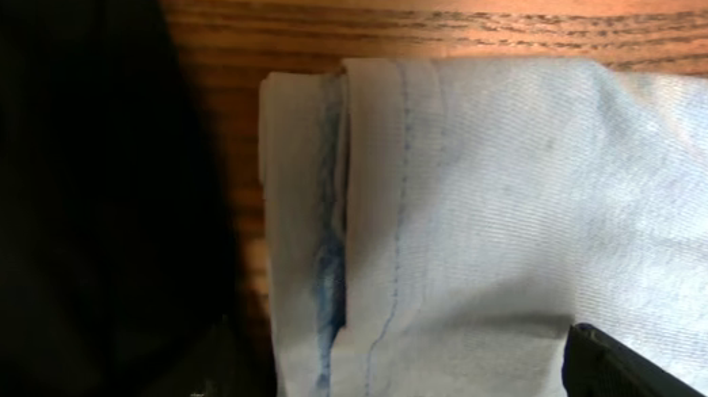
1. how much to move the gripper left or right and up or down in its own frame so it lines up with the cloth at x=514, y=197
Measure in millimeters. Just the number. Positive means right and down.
[25, -27]
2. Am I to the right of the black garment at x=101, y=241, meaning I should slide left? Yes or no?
yes
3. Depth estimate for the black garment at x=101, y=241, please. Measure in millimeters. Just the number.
92
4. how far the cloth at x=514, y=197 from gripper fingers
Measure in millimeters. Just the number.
40
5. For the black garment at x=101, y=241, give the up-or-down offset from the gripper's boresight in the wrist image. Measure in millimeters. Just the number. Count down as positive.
-21
